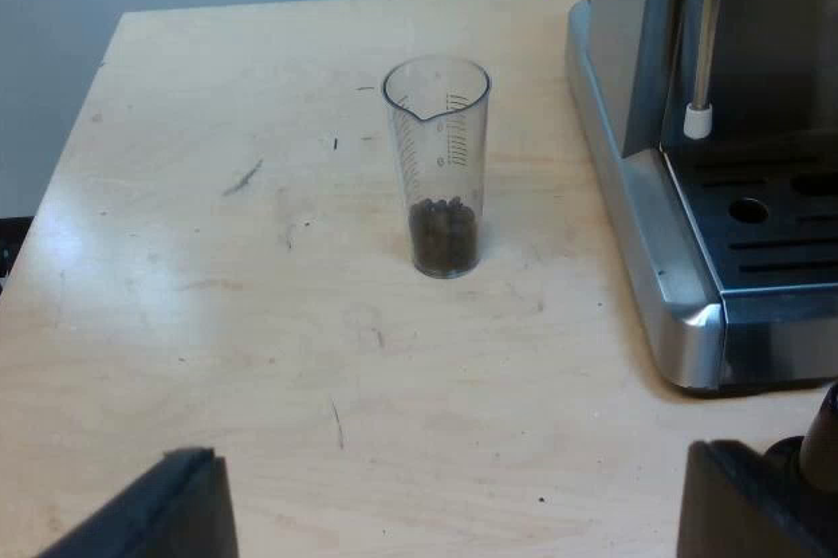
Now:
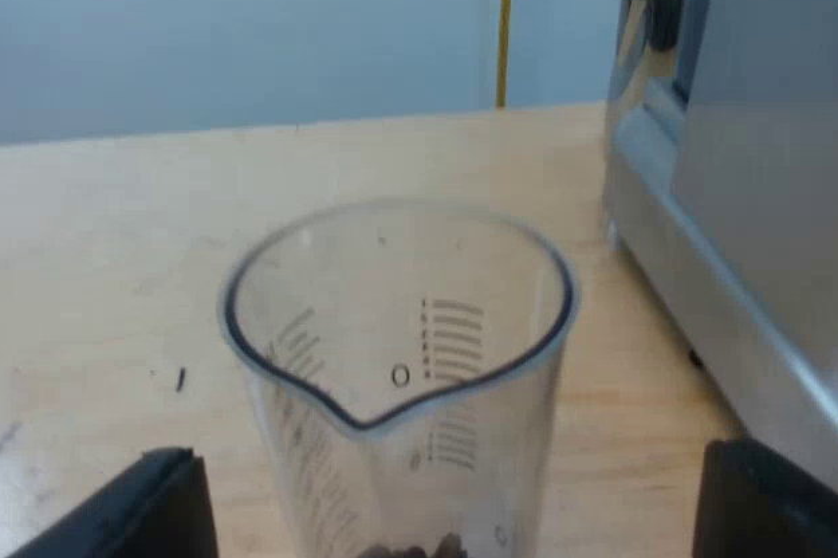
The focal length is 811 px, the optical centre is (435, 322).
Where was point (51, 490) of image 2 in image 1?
[284, 187]
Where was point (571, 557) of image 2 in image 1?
[513, 220]
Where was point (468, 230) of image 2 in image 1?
[464, 71]
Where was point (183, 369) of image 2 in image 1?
[335, 139]
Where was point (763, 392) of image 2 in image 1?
[602, 150]
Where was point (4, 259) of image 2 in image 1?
[229, 78]
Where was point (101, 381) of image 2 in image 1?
[296, 143]
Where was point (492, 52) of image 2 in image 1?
out of view
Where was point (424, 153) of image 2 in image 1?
[467, 18]
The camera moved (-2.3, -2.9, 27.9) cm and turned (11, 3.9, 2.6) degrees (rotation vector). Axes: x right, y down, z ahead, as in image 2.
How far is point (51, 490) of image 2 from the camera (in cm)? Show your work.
Match in image 1: (284, 187)
Lens distortion: small
With the camera's turn undone = (284, 187) rotated by (-11, -3.9, -2.6) degrees = (226, 351)
Parallax in x = 226 - 51 = 175 px
Pixels from centre = 226 - 435 = -209 px
Depth = (focal length × move right - pixels from centre × move ahead) / parallax = (811 × (-2.3) - (-209) × 27.9) / 175 = (-1865.3 - (-5831.1)) / 175 = 3965.8 / 175 = 22.7 cm
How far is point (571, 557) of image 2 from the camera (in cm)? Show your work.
Match in image 1: (513, 220)
Lens distortion: small
With the camera's turn undone = (513, 220) rotated by (-11, -3.9, -2.6) degrees = (456, 374)
Parallax in y = 374 - 557 = -183 px
Pixels from centre = 374 - 322 = 52 px
Depth = (focal length × move down - pixels from centre × move ahead) / parallax = (811 × (-2.9) - 52 × 27.9) / (-183) = (-2351.9 - 1450.8) / (-183) = -3802.7 / (-183) = 20.8 cm
